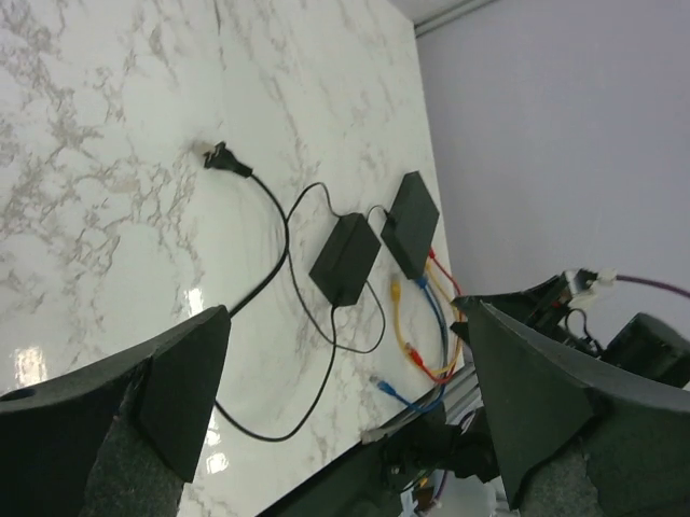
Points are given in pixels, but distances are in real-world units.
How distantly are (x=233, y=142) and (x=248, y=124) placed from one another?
3.4 cm

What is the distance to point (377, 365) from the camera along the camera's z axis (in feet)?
1.910

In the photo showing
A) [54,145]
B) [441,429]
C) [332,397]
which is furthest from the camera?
[441,429]

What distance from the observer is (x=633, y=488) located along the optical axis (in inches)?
2.57

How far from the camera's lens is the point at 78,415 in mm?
67

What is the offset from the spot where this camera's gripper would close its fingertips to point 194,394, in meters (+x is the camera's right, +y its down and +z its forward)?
(-0.042, 0.019, -0.033)

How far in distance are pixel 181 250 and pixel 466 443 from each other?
0.430 metres

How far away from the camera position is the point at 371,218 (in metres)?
0.620

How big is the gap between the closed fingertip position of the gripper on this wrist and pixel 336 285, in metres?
0.330

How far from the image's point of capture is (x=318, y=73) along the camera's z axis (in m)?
0.560

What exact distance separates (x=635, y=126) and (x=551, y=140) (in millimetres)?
132

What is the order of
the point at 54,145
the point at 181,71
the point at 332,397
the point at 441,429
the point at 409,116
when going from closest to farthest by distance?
the point at 54,145 → the point at 181,71 → the point at 332,397 → the point at 441,429 → the point at 409,116

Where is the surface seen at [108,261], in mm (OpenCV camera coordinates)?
(-179, 0, 309)

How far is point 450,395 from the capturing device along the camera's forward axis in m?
0.763

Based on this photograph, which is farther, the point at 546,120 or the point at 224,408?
the point at 546,120

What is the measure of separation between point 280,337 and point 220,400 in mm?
92

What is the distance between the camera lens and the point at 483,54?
843 mm

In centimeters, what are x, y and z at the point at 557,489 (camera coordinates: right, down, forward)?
(4.3, 4.8, 8.7)

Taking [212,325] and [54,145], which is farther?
[54,145]

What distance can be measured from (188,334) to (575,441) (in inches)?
3.69

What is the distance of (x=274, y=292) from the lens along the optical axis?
44.3 centimetres

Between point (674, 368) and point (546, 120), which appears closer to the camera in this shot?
point (674, 368)

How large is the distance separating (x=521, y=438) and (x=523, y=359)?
0.020 m

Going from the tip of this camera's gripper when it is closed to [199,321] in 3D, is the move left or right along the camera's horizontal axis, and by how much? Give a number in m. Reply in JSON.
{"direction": "left", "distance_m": 0.043}

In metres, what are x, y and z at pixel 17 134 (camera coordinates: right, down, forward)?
(-0.219, -0.083, 0.274)

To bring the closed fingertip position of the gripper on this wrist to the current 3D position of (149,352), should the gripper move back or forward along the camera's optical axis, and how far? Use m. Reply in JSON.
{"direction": "back", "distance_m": 0.051}

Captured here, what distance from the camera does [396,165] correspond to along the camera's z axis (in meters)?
0.710
